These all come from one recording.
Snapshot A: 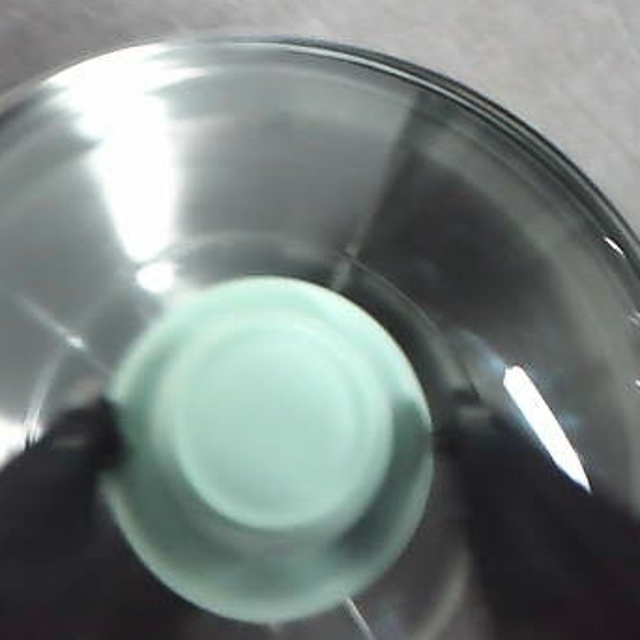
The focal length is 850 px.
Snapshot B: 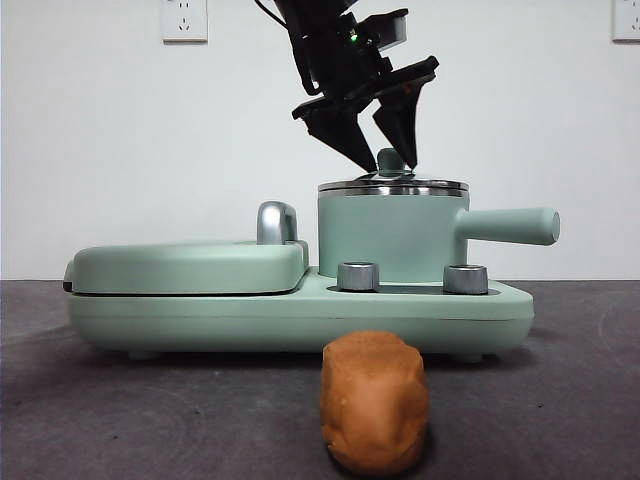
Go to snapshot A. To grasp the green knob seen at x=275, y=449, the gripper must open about 0.046 meters.
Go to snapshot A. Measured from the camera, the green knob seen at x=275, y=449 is 0.114 meters away.
